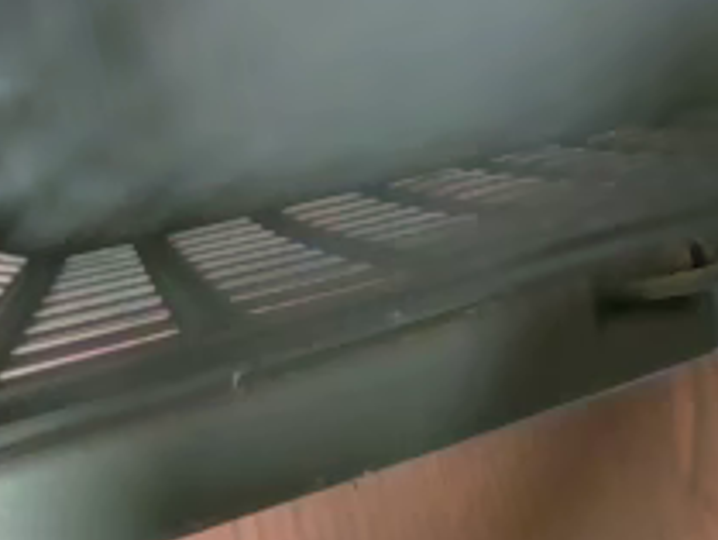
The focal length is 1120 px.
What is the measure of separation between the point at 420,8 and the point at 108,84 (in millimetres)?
109

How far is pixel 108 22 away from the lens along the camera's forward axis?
375 mm

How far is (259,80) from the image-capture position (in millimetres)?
384

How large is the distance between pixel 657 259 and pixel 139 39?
0.261 m

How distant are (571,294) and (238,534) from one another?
30.0 centimetres

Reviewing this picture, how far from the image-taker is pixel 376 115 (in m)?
0.393

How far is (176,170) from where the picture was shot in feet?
1.245

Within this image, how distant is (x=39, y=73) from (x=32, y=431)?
0.255 meters

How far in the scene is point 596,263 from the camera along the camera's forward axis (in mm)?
149

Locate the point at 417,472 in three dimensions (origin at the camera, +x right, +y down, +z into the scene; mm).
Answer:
(24, 80, 437)

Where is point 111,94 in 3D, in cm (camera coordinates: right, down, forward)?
(-7.8, -5.6, 37.5)

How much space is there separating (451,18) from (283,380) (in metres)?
0.282

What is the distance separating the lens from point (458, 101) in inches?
15.70

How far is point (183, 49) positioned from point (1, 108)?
0.195 ft

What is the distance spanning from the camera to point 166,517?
5.36 inches

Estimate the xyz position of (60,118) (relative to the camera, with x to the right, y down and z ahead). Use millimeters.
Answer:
(-93, -48, 373)

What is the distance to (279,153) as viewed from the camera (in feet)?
1.267

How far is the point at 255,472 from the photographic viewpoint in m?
0.138
